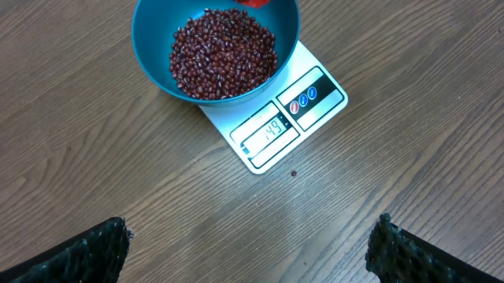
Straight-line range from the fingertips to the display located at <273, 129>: 22.1cm.
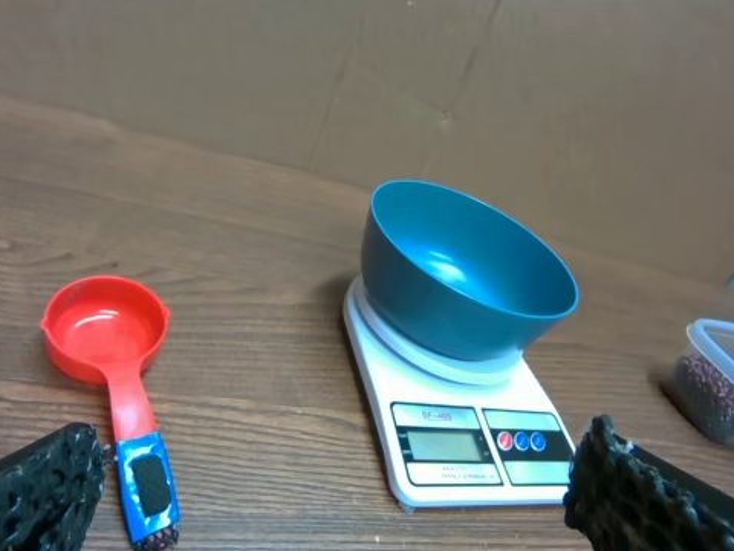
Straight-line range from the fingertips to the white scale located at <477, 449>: 25.1cm.
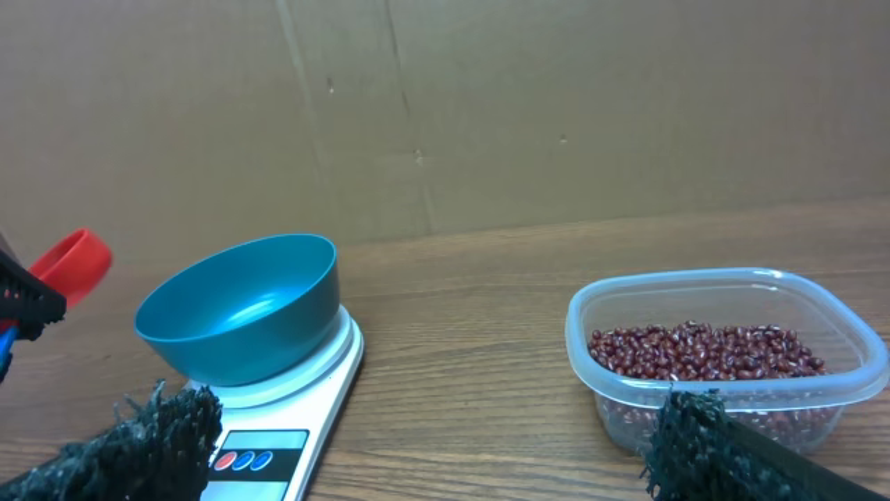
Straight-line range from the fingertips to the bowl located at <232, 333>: 26.0cm.
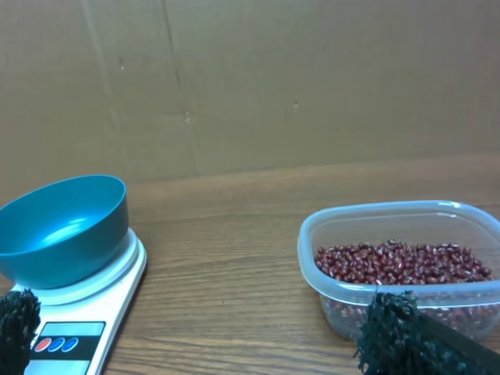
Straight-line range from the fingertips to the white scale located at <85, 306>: 29.1cm.
